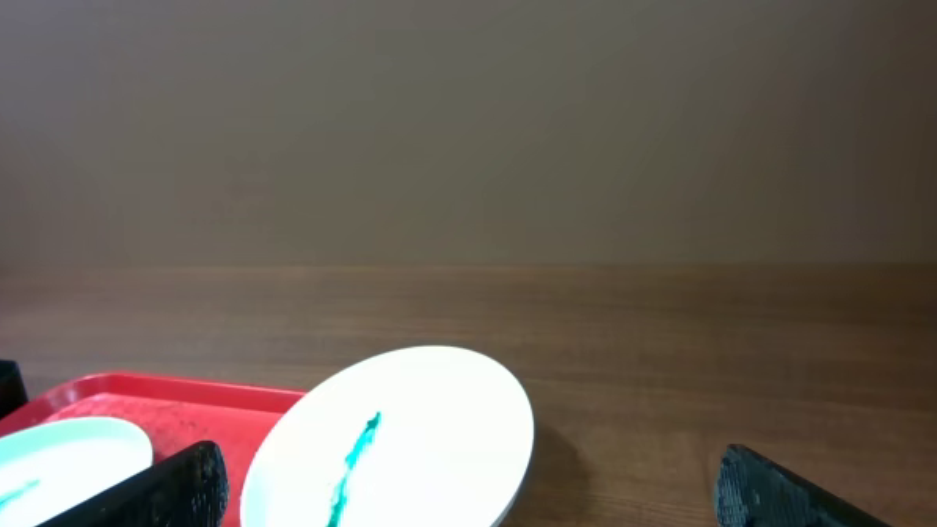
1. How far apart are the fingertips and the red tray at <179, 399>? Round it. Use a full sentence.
The distance separating the red tray at <179, 399> from the fingertips is 43 centimeters.
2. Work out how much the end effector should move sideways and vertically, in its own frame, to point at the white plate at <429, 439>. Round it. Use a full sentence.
The sideways and vertical offset from the gripper's axis to the white plate at <429, 439> is 3 centimeters to the left and 17 centimeters down.
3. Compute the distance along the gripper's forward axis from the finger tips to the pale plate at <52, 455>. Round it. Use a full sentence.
The gripper's remaining advance to be level with the pale plate at <52, 455> is 21 centimeters.
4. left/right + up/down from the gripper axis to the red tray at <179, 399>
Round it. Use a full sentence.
To center the red tray at <179, 399> on the tool axis, the gripper moves 25 centimeters to the left and 20 centimeters down.
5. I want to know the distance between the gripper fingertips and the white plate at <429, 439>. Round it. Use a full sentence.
The distance separating the white plate at <429, 439> from the fingertips is 26 centimeters.
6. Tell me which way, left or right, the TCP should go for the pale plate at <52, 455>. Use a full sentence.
Relative to my fingers, the pale plate at <52, 455> is on my left.
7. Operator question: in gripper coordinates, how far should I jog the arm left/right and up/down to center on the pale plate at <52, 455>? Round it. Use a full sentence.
To center the pale plate at <52, 455> on the tool axis, the gripper moves 31 centimeters to the left and 20 centimeters down.
